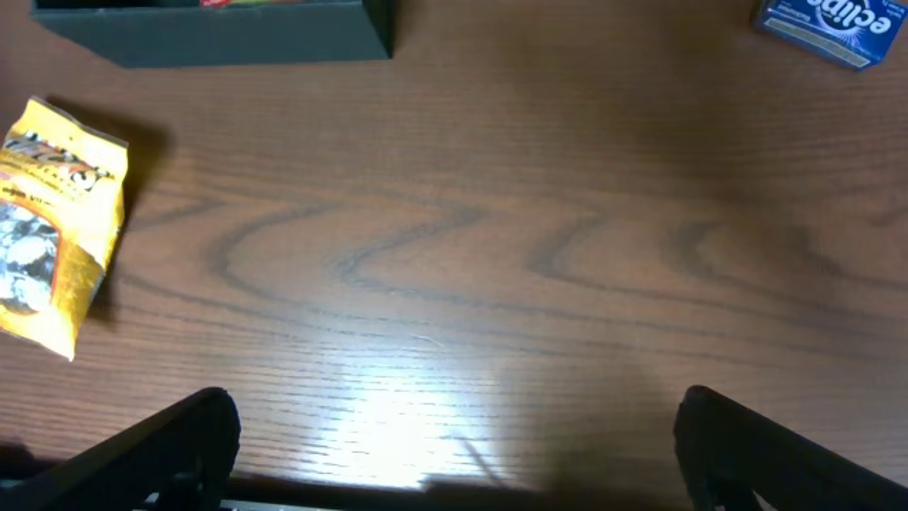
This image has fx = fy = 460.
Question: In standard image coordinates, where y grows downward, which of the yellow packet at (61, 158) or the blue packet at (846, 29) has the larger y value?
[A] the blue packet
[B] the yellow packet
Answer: B

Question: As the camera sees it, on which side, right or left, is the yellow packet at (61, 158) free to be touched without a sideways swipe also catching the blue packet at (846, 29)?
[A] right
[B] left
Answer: B

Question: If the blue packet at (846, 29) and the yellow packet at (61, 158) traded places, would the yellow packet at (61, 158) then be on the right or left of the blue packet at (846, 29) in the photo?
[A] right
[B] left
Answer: A

